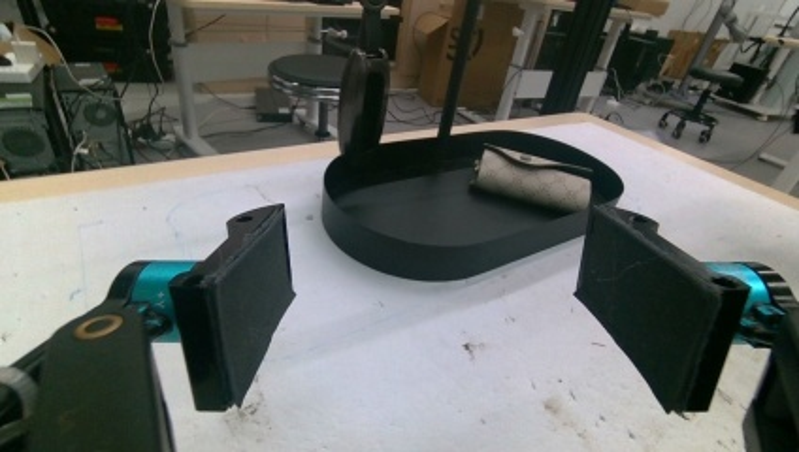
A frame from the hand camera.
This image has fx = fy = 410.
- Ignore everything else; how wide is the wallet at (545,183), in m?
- Around 0.044 m
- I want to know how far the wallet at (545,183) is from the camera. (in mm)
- Around 372 mm
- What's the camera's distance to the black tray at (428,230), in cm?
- Around 32.4 cm
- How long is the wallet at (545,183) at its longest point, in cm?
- Around 10.6 cm
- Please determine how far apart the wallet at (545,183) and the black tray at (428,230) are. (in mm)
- Around 128 mm
